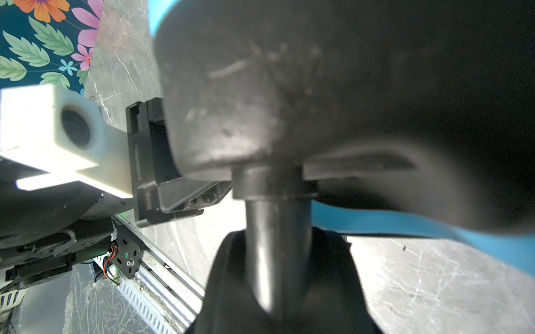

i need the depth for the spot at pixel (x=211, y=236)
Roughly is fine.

It's roughly 31 cm from the lens.

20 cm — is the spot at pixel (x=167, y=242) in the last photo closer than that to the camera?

Nope

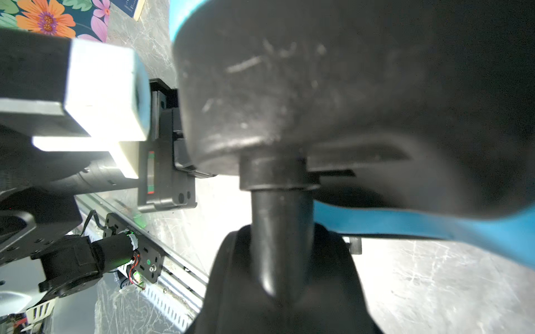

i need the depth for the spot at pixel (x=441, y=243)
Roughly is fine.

Estimated at 22 cm.

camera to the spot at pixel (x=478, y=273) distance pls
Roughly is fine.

Somewhere near 21 cm.

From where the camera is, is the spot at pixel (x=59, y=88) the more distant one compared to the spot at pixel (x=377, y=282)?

Nope

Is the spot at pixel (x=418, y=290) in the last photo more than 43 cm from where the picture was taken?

Nope

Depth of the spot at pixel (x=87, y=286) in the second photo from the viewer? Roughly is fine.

Depth: 34 cm.

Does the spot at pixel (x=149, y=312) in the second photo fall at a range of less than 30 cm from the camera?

Nope

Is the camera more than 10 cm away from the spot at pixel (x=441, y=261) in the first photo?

Yep

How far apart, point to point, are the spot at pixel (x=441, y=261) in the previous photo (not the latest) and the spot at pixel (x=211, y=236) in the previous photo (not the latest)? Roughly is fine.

~30 cm

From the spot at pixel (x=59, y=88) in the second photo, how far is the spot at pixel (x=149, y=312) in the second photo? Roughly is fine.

The distance is about 52 cm.

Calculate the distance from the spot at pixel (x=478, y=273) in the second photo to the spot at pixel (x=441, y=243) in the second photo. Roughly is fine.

Close to 4 cm.

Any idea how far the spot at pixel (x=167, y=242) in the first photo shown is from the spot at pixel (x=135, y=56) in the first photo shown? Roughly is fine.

~36 cm

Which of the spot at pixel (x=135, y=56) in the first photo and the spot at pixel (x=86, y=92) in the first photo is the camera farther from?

The spot at pixel (x=86, y=92) in the first photo is the farther one.

